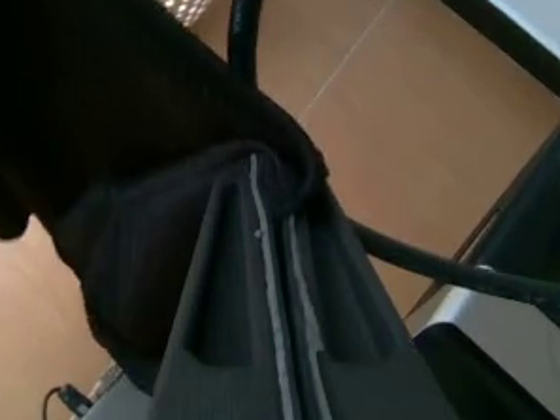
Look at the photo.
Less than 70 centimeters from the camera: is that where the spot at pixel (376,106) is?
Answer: no
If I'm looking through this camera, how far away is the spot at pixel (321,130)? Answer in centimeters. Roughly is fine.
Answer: The depth is 137 centimeters.
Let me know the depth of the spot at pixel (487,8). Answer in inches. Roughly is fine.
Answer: It's about 61 inches away.
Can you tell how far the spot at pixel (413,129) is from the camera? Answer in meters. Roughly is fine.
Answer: Around 1.47 meters.
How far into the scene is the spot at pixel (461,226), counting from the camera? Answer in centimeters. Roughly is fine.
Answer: Roughly 145 centimeters from the viewpoint.
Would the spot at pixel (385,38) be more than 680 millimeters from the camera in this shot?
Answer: yes
